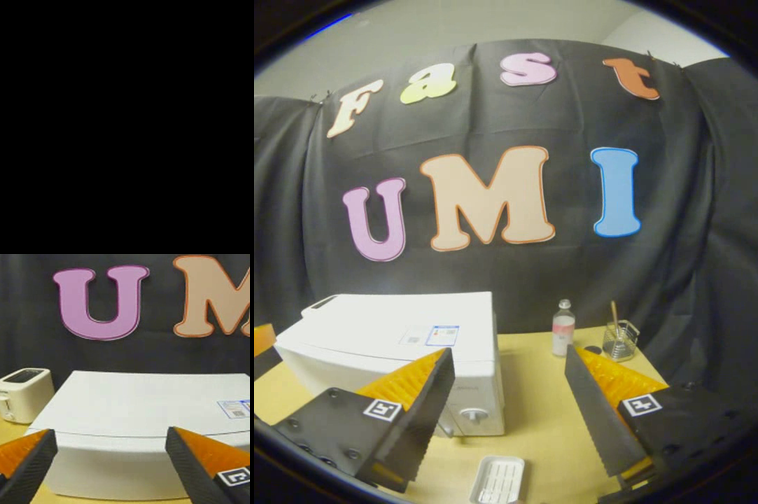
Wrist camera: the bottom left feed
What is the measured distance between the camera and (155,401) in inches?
13.51

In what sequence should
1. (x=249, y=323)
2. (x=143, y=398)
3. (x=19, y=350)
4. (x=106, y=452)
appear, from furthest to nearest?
(x=19, y=350)
(x=249, y=323)
(x=143, y=398)
(x=106, y=452)

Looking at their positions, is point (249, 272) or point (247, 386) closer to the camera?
point (247, 386)

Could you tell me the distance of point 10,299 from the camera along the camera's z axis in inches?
26.01

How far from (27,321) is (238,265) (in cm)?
70.4

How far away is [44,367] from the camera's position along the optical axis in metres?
0.730

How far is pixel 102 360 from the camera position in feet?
2.252

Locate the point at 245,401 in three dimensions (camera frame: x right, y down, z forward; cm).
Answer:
(19.8, 4.8, 33.2)

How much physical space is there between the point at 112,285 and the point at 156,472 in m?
0.558

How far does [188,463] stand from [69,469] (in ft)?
0.597

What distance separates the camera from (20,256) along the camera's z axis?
0.613m

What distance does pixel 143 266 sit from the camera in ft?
1.797

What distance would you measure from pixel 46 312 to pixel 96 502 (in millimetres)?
628

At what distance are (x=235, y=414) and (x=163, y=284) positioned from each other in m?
0.450

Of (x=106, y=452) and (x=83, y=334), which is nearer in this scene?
(x=106, y=452)

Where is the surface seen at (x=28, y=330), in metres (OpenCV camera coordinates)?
(-0.328, -0.182, 0.690)

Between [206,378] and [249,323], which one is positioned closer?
[206,378]

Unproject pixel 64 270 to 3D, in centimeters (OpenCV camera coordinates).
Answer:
(-19.0, -38.2, 60.4)

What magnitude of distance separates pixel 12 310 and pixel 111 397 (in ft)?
1.866

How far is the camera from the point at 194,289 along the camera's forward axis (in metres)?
0.548

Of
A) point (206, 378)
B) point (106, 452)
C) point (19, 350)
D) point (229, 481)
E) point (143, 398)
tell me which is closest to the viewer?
point (229, 481)

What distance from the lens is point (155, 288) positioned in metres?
0.571

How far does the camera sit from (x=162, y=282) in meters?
0.562
